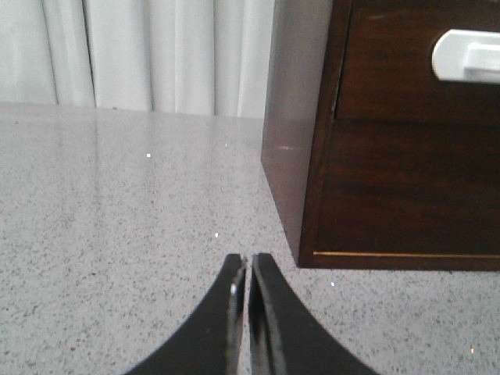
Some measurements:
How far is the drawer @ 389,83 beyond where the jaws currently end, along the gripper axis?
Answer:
15.9 centimetres more.
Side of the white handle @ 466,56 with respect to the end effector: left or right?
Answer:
Looks like right.
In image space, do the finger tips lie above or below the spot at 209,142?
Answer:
The finger tips appear below the spot at 209,142 in the 2D image.
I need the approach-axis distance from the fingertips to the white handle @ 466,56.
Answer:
Approx. 15.5 centimetres.
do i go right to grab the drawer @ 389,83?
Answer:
Yes
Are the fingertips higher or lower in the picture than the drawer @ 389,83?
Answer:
In the picture, the fingertips appear lower than the drawer @ 389,83.
